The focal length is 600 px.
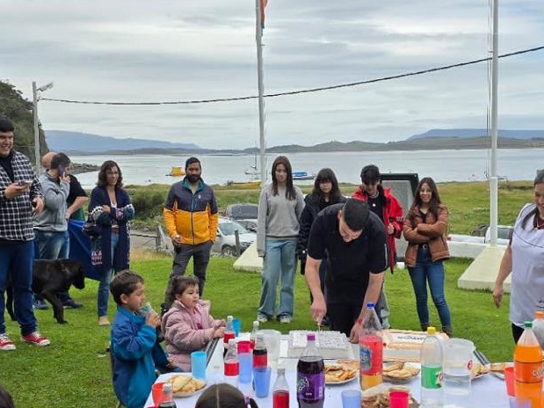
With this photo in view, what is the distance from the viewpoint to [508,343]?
5.43 metres

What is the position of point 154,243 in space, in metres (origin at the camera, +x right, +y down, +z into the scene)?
(-4.05, 1.35, 20.75)

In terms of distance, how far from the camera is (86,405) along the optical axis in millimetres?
4038

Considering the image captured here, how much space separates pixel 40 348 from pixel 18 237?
106 centimetres

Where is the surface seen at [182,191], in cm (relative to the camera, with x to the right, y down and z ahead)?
(-91, -13, 616)

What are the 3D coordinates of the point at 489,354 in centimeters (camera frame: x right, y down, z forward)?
(184, 127, 506)

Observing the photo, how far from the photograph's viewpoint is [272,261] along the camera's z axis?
605cm

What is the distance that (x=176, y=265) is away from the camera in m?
6.26

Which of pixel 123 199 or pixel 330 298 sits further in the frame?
pixel 123 199

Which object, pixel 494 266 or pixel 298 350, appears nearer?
pixel 298 350

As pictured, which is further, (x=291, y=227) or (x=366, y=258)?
(x=291, y=227)

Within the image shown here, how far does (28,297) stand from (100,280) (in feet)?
3.52

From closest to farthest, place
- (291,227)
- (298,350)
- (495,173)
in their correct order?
(298,350)
(291,227)
(495,173)

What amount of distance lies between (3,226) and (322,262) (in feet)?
8.53

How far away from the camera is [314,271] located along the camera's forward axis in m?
3.89

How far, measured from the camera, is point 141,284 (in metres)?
3.31

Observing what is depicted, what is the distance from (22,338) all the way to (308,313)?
9.56 feet

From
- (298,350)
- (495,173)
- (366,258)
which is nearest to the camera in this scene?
(298,350)

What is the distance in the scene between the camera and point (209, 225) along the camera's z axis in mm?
6249

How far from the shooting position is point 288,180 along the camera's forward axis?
19.4ft

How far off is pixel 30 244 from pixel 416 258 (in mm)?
3265

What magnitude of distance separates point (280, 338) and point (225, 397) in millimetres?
1521

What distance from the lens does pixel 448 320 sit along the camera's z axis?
532 cm
